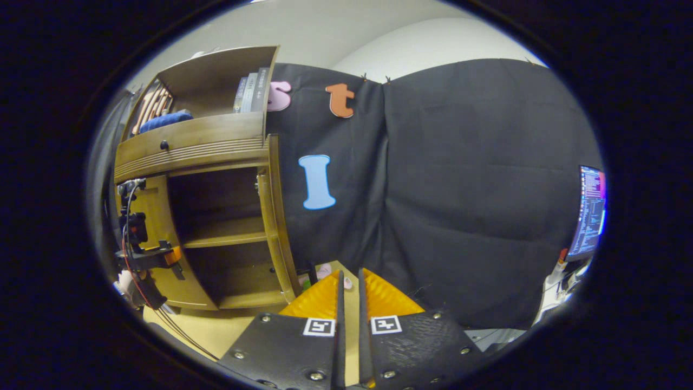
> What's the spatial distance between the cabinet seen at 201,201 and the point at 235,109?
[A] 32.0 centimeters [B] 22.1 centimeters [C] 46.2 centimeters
C
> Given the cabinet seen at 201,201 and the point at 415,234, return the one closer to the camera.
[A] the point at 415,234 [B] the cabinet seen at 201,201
B
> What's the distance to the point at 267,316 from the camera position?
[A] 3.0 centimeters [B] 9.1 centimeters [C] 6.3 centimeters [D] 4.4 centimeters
C
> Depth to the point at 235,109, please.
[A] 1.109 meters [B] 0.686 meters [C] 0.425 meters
C
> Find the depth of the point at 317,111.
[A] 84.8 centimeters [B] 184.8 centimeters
A
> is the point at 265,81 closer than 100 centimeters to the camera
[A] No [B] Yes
B
